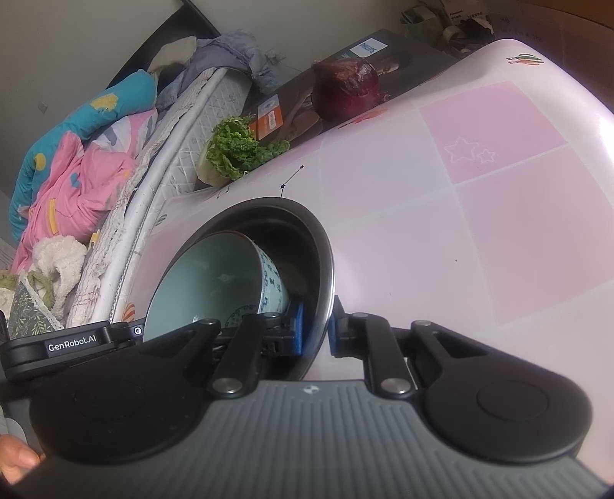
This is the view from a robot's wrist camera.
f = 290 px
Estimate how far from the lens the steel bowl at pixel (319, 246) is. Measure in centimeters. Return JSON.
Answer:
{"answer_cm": 14.7}
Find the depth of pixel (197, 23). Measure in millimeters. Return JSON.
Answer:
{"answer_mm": 1147}
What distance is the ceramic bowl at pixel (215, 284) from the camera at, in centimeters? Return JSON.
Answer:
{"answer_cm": 19.0}
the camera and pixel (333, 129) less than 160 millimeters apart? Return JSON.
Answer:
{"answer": false}
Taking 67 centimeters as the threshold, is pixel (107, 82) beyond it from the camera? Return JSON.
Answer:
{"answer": true}
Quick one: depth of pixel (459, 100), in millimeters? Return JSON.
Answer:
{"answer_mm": 211}
